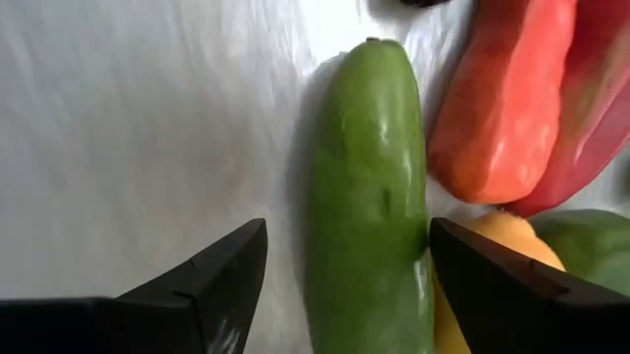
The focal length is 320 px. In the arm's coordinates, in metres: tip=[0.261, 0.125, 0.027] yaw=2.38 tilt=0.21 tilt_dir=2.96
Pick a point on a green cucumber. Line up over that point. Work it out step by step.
Green cucumber: pixel (369, 187)
Spot straight below the gripper: (350, 232)
Gap right in the picture ≈ 0.005 m
Gap up in the picture ≈ 0.017 m
Picture right, in the arm's axes = (cos(yaw), sin(yaw)) = (cos(2.38), sin(2.38)) = (-0.724, 0.690)
Picture up, in the arm's axes = (-sin(yaw), cos(yaw)) = (-0.690, -0.724)
Move = gap right × picture right + gap up × picture up = 0.005 × (-0.724, 0.690) + 0.017 × (-0.690, -0.724) = (-0.015, -0.009) m
New position = tip + move = (0.261, 0.125) + (-0.015, -0.009) = (0.246, 0.116) m
Length of the move = √((-0.015)² + (-0.009)²) = 0.017 m
Lined up already (within 0.02 m)? 0.017 < 0.02, so yes
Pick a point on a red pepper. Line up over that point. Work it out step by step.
Red pepper: pixel (502, 98)
Spot straight below the gripper: (350, 232)
Gap right in the picture ≈ 0.053 m
Gap up in the picture ≈ 0.044 m
Picture right, in the arm's axes = (cos(yaw), sin(yaw)) = (cos(2.38), sin(2.38)) = (-0.724, 0.690)
Picture up, in the arm's axes = (-sin(yaw), cos(yaw)) = (-0.690, -0.724)
Move = gap right × picture right + gap up × picture up = 0.053 × (-0.724, 0.690) + 0.044 × (-0.690, -0.724) = (-0.069, 0.005) m
New position = tip + move = (0.261, 0.125) + (-0.069, 0.005) = (0.192, 0.130) m
Length of the move = √((-0.069)² + 0.005²) = 0.069 m
Lined up already (within 0.02 m)? 0.069 ≥ 0.02, so no
